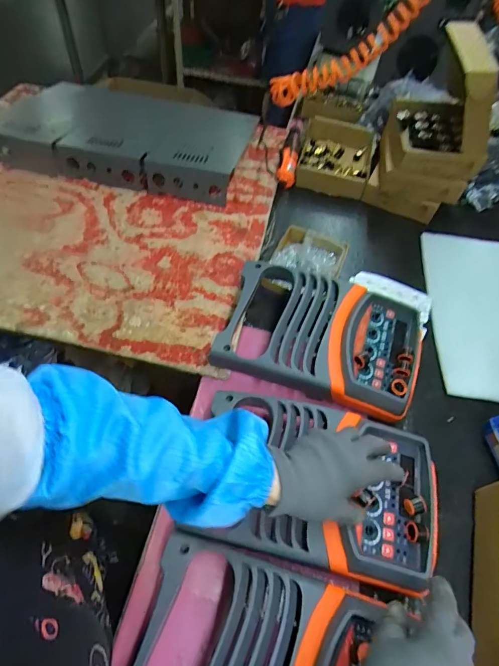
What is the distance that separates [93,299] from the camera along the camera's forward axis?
0.725 metres

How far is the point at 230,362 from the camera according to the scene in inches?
24.64

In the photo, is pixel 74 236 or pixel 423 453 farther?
pixel 74 236

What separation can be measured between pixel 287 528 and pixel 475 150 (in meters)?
0.813

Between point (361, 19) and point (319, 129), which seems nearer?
point (319, 129)

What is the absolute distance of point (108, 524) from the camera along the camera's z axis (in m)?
0.552

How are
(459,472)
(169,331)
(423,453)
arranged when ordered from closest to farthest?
(423,453) < (459,472) < (169,331)

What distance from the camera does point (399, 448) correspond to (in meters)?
0.534

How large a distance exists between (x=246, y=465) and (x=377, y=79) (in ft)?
4.476

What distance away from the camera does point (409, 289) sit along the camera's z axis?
2.616ft

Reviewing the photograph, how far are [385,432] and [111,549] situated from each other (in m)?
0.410

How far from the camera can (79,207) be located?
2.849 ft

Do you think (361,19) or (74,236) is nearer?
(74,236)

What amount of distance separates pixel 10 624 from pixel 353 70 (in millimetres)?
1426

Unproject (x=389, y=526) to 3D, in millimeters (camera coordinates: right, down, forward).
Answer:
(173, 239, 475)

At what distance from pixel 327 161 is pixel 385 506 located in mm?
883

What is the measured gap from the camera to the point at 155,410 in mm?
329

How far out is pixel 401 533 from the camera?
0.472 metres

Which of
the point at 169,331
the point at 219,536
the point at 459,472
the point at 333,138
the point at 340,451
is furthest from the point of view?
the point at 333,138

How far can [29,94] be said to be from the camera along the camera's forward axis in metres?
1.139

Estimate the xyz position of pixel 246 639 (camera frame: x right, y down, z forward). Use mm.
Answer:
(-3, 329, 412)

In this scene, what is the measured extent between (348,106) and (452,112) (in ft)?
1.303

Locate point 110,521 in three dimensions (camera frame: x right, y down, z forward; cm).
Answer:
(-20.3, 27.6, 56.2)
